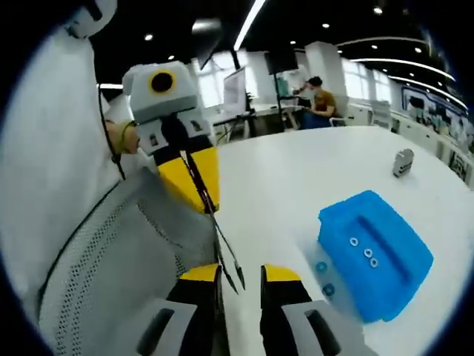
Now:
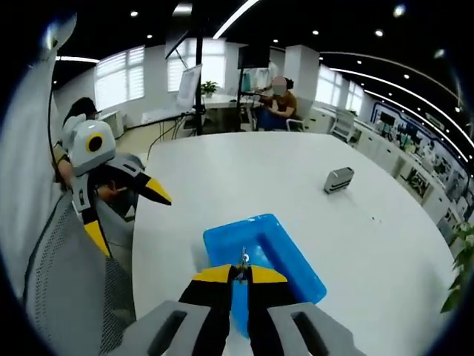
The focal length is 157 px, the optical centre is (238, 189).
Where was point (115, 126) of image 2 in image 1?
hidden
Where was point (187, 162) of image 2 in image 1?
[257, 160]
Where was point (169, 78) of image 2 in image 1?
[204, 94]
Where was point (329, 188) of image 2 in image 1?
[399, 170]
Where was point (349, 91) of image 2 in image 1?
[375, 81]
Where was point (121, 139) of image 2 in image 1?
hidden
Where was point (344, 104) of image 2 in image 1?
[375, 95]
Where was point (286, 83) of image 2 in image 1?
[320, 82]
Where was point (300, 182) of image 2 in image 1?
[371, 168]
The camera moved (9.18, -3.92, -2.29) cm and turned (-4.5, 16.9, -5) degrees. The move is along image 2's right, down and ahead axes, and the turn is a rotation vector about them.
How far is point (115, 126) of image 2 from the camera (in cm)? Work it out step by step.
Same point in image 1: hidden, so can't triangulate
Estimated depth ≈ 242.3 cm
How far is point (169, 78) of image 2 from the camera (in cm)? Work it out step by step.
Same point in image 1: (204, 94)
Lens distortion: too large to triangulate
Estimated depth ≈ 269.5 cm
